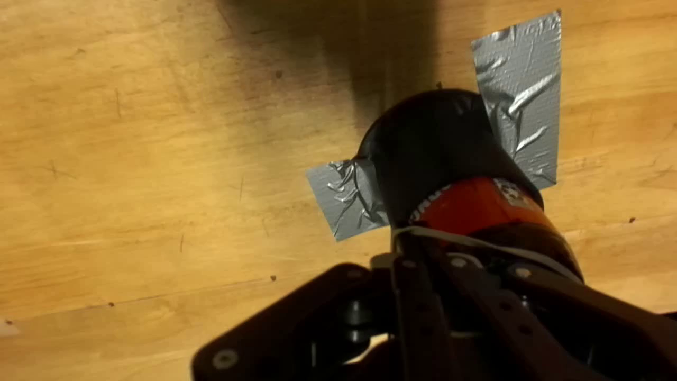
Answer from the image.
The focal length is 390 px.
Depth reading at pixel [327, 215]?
0.280 m.
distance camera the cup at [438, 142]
0.206 m.
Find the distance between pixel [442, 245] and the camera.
0.148 m.
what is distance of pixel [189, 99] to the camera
0.218 m.
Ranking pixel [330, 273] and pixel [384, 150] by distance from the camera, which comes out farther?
Pixel [384, 150].
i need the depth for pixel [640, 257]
0.347 m.
